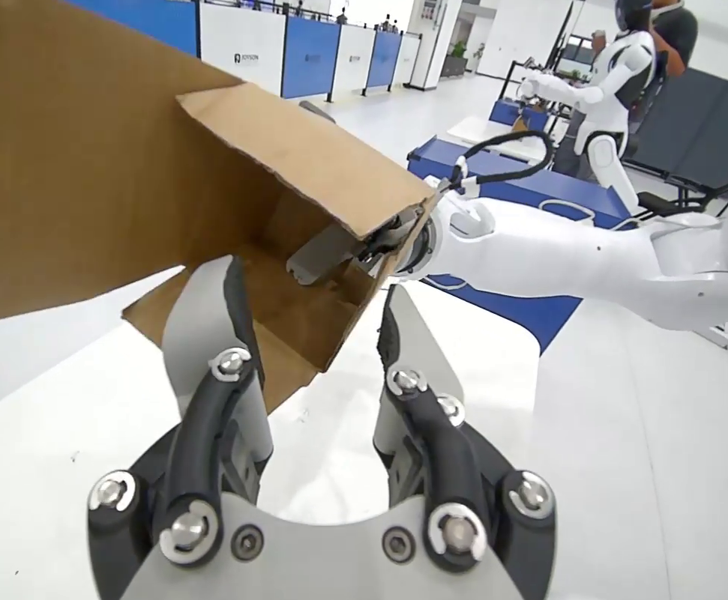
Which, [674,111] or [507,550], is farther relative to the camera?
[674,111]

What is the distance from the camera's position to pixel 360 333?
0.61 meters

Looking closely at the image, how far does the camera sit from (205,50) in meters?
2.96

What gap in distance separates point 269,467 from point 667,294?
46.0cm

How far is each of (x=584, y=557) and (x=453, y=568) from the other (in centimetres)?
139.5

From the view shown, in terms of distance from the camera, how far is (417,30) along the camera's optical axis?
594.9 centimetres

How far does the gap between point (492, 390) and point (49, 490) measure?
583 millimetres

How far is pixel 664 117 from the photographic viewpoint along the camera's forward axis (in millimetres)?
4457

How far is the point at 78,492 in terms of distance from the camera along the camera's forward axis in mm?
327

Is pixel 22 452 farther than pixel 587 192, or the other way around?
pixel 587 192

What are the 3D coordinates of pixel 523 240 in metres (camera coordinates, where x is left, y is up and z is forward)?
(-0.156, 0.058, 0.369)

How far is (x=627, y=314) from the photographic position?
224.2cm

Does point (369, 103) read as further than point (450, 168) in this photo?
Yes

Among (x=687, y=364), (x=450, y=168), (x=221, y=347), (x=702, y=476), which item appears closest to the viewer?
(x=221, y=347)

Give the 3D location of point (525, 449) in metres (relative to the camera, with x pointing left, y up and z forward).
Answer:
(-0.218, -0.202, 0.506)

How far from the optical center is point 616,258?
38.6 cm

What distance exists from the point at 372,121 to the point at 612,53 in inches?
125.61

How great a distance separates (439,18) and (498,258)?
7.10 metres

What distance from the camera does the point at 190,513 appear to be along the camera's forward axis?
0.06m

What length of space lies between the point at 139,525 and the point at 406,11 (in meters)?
7.67

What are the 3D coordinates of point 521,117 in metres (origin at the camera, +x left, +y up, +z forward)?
(-1.099, 1.274, 2.579)

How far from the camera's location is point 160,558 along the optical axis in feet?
0.18

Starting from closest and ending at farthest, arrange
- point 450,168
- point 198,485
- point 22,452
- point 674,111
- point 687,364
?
point 198,485, point 22,452, point 450,168, point 687,364, point 674,111
